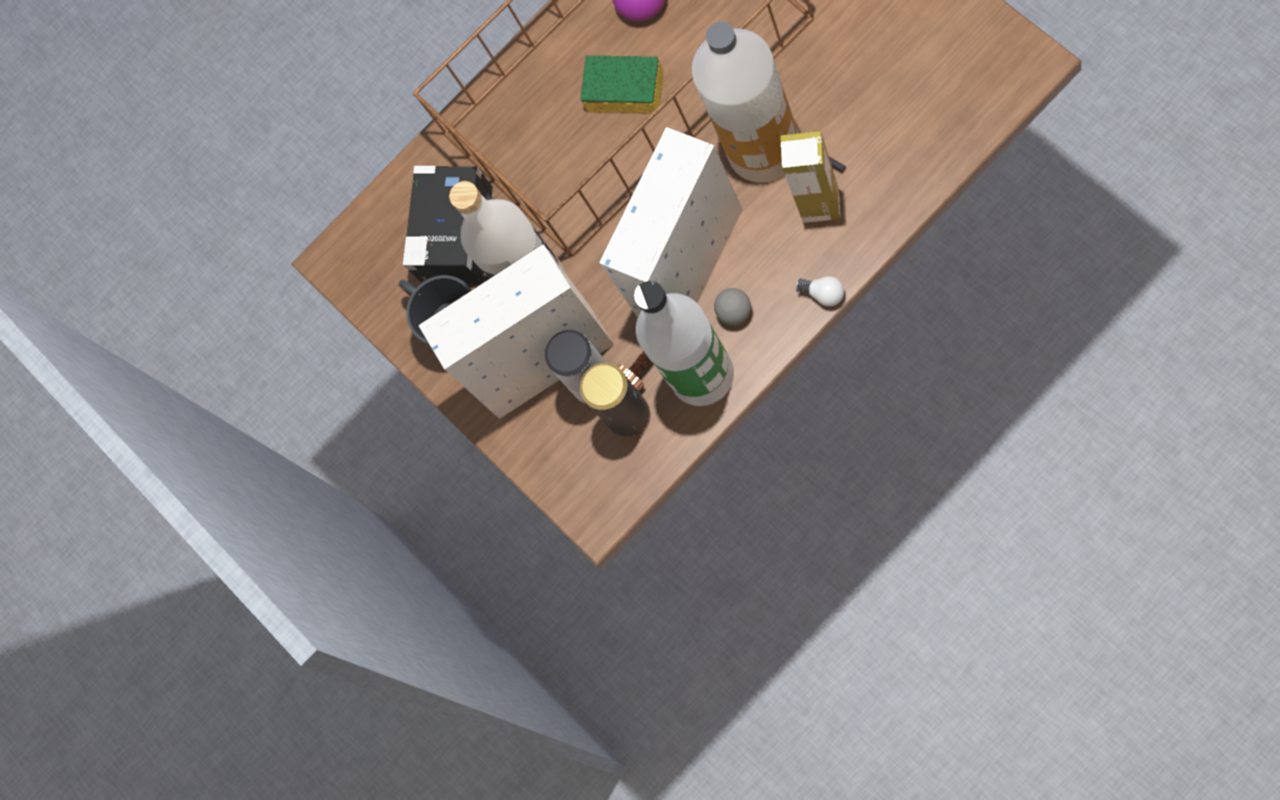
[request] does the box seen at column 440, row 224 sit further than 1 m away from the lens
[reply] yes
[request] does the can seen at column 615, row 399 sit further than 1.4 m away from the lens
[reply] yes
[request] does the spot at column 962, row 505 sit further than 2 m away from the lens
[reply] yes
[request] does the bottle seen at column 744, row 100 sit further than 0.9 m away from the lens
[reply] yes
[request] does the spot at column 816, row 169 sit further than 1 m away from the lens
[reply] yes
